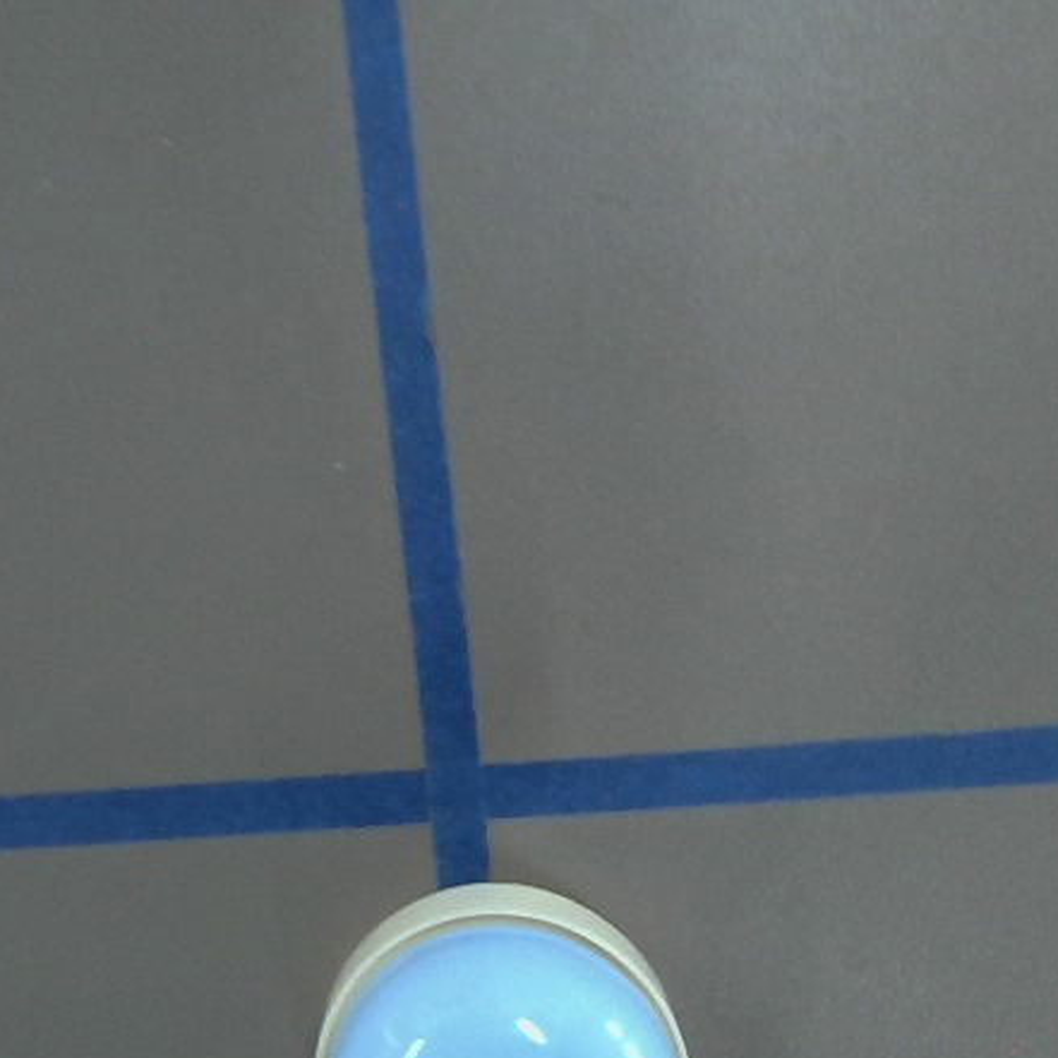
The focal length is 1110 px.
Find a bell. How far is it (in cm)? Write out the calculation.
Position in the image: (435, 1035)
Edges: (325, 1017), (675, 1017)
Apparent span = 675 - 325 = 350 px
Real span ≈ 5.7 cm
Distance = focal length * real span / apparent span = 1110 * 5.7 / 350 = 18.1 cm
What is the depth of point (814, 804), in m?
0.195
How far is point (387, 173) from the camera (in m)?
0.197
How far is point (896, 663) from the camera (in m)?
0.193
